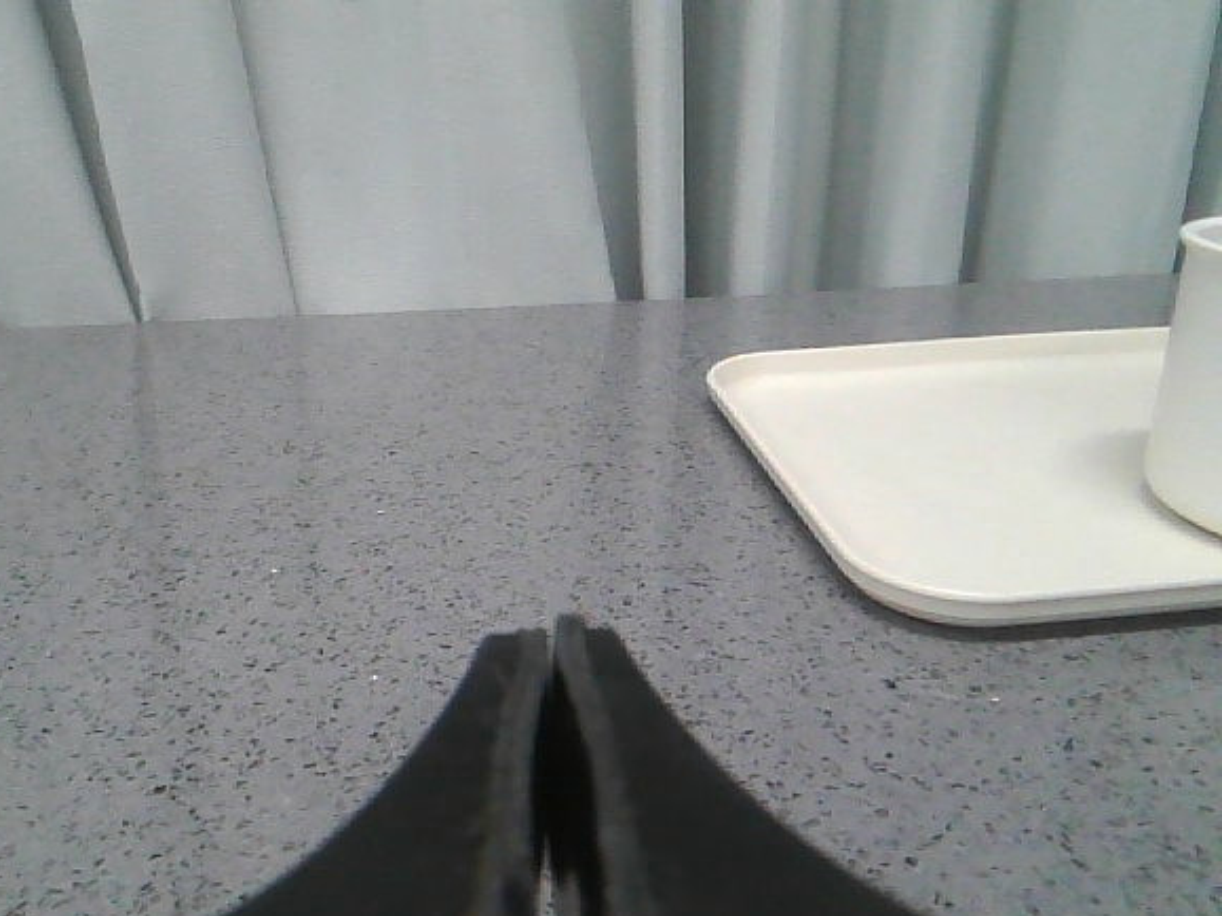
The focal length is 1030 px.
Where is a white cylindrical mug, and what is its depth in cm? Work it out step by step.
Position in the image: (1187, 423)
Opposite edges: (1184, 226), (1184, 516)
Span in the image = 516 - 226 = 290 px
Actual span ≈ 8.8 cm
Depth = focal length · actual span / span in the image = 1030 · 8.8 / 290 = 31.3 cm
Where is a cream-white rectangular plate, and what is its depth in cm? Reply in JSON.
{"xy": [961, 473], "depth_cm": 37.1}
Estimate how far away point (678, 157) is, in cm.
59.2
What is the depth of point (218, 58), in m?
0.542
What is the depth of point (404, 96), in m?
0.560
